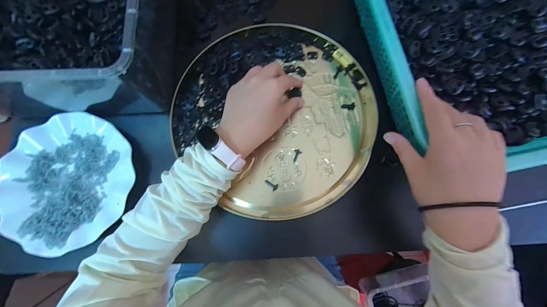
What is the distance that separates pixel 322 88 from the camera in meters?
0.367

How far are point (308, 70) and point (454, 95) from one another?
195 millimetres

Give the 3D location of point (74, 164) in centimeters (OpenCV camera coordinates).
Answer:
(-29.2, 1.6, 34.4)

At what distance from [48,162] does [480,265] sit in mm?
529

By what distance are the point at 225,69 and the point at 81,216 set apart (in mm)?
287

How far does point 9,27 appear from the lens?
307 millimetres

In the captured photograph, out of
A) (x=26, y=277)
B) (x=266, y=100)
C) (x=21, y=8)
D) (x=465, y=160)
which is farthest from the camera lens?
(x=26, y=277)

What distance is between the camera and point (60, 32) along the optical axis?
1.033ft

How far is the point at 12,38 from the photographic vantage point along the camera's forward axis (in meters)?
0.300

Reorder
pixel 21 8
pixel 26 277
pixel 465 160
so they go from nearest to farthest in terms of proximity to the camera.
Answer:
pixel 465 160 < pixel 21 8 < pixel 26 277

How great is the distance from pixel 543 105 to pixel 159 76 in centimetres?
49.5

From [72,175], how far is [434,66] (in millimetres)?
513

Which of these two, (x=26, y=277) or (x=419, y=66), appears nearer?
(x=419, y=66)

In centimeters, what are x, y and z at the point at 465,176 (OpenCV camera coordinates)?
(16.8, 2.0, 20.6)

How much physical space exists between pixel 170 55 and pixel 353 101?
0.951 ft

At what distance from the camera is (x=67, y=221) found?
312 mm

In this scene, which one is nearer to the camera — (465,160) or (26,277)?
(465,160)

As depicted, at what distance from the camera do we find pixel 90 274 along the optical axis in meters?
0.233

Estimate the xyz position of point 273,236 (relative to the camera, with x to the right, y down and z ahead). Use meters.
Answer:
(0.000, 0.133, 0.379)

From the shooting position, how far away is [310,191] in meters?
0.334

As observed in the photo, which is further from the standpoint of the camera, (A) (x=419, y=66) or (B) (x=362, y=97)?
(B) (x=362, y=97)

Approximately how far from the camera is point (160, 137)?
38.0 cm

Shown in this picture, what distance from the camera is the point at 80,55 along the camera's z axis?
0.306 meters
